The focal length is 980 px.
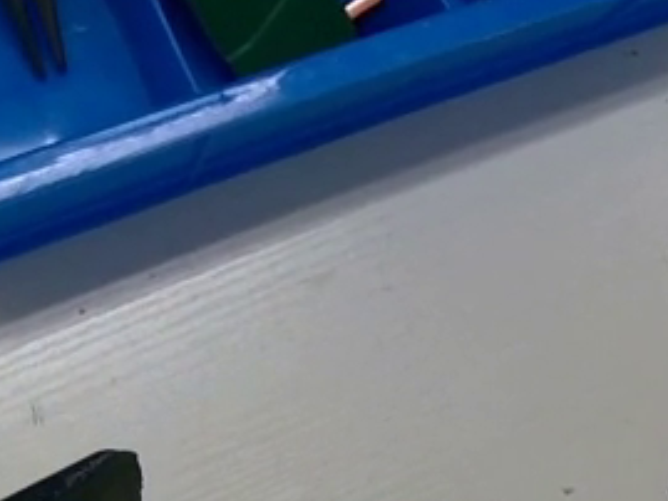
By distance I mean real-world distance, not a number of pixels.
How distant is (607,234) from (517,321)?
0.173 ft

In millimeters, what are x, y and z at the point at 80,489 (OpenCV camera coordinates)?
(-33, 32, 129)

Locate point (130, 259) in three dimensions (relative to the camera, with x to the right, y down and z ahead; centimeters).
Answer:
(-6.6, 0.4, 32.9)

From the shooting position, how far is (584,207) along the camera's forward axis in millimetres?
375

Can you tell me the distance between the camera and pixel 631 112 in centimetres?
38.8

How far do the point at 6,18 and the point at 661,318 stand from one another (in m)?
0.256

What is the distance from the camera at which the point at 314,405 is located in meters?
0.334

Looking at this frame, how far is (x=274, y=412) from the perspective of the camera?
1.085 ft

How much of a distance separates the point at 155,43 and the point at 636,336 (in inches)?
8.07

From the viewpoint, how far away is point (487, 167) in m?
0.368

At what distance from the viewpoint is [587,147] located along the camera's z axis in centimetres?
38.0

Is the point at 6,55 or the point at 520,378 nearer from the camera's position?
the point at 6,55

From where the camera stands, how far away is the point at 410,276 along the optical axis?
1.154 feet

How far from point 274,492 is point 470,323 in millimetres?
93

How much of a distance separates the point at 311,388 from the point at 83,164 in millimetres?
123

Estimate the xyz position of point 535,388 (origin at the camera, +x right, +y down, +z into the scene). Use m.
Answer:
(0.075, 0.051, 0.355)

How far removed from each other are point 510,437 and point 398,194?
97 millimetres

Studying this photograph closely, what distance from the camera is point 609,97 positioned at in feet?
1.269

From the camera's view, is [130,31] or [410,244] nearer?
[130,31]

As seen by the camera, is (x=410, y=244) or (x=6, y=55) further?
(x=410, y=244)

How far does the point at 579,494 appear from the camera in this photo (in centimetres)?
35.1
